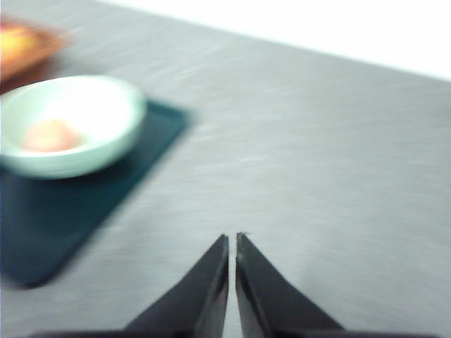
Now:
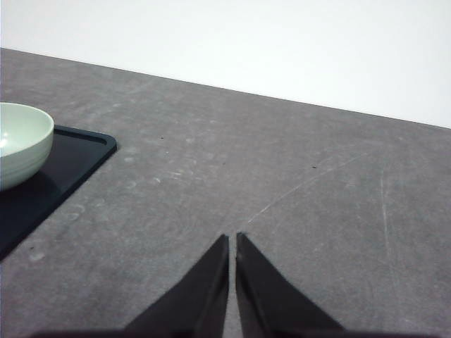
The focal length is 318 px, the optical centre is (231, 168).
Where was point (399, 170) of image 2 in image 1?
out of view
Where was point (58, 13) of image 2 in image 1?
out of view
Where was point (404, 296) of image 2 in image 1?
out of view
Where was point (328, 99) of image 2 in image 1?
[430, 66]
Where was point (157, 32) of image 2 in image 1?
out of view
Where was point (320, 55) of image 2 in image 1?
[429, 12]
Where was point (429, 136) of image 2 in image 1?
out of view
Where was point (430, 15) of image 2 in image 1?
out of view
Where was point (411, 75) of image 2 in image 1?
out of view
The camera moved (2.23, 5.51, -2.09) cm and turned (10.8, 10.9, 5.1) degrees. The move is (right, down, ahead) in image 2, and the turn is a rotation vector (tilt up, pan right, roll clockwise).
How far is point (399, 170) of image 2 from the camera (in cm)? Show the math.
In image 1: out of view, so can't triangulate
Depth ~ 48.8 cm
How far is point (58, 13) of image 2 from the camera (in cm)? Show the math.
In image 1: out of view, so can't triangulate
Depth ~ 69.6 cm
